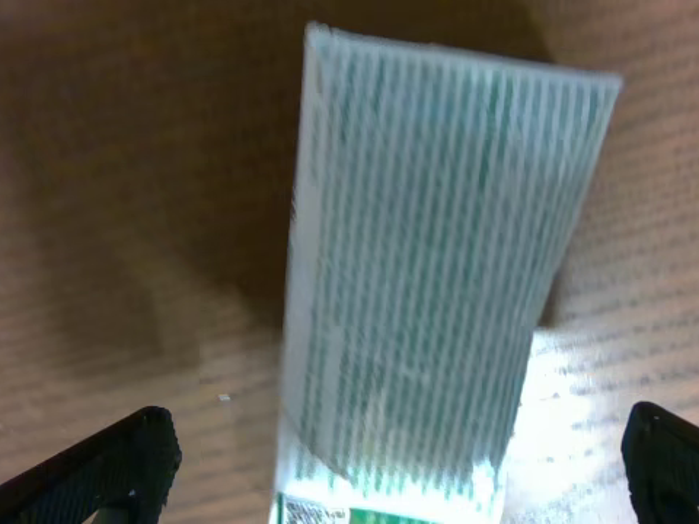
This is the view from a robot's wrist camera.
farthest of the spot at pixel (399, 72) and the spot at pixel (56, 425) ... The spot at pixel (56, 425)
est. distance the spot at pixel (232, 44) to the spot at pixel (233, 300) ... 5.5 cm
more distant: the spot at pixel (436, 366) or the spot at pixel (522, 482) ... The spot at pixel (522, 482)
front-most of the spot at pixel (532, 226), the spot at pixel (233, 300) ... The spot at pixel (532, 226)
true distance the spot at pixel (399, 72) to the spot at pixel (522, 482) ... 11.3 cm
